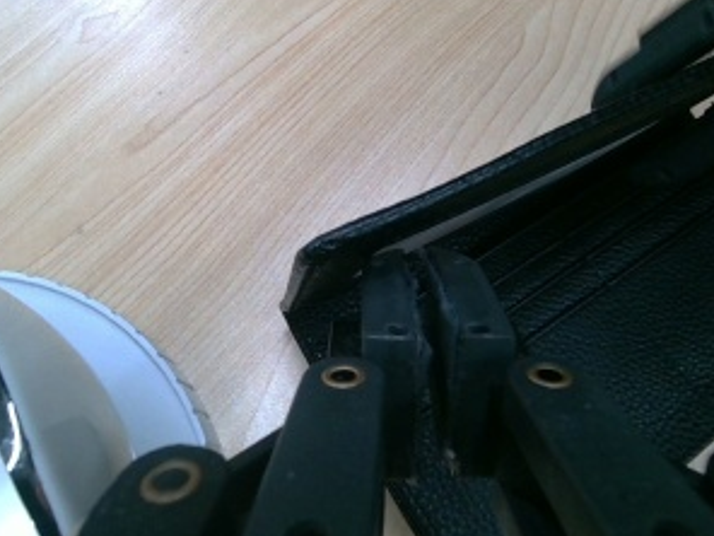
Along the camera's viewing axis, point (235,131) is 8 inches out.
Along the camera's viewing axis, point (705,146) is 5 inches out.
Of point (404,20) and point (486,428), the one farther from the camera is point (404,20).
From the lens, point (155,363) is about 6 inches away.
